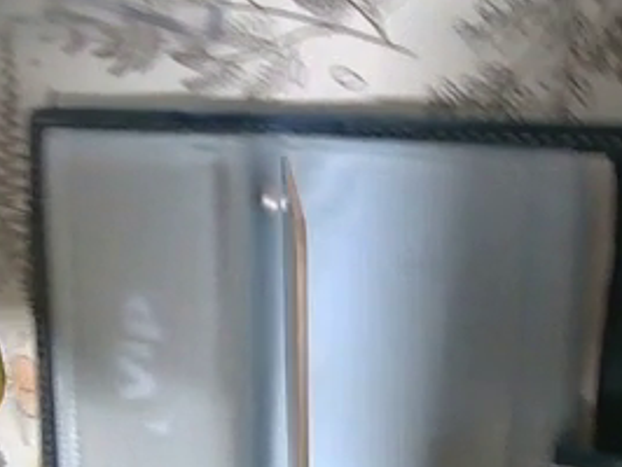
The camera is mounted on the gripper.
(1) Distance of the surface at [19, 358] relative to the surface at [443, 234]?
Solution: 6 in.
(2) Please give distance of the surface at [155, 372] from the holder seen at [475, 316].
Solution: 3 in.
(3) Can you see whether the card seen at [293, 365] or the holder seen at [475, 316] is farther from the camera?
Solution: The card.
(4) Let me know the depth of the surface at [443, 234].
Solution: 6 in.
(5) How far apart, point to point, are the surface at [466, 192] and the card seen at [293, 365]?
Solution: 2 in.
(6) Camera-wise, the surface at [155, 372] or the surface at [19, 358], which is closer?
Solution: The surface at [155, 372].
